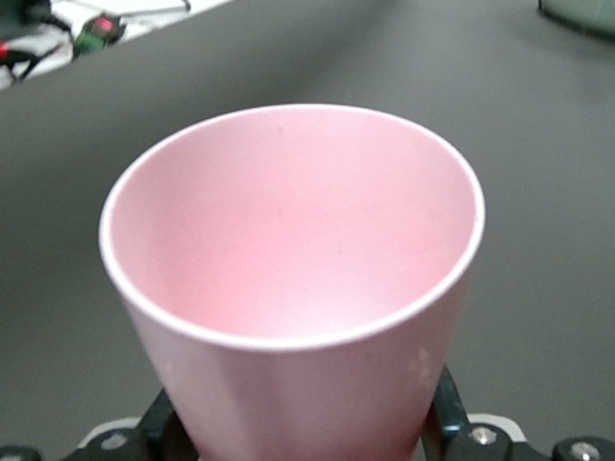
What distance is pixel (275, 196) from the camera at?
Answer:
14.0 centimeters
Let me know the depth of pixel (115, 145).
Answer:
43.4 centimeters
Of pixel (243, 195) and pixel (108, 38), which one is farther from the camera?
Answer:
pixel (108, 38)
How long would a straight line from pixel (220, 128) to pixel (275, 196) be?
Answer:
2.3 centimeters
Out of pixel (156, 107) and pixel (220, 128), which one is the farther away?
Answer:
pixel (156, 107)
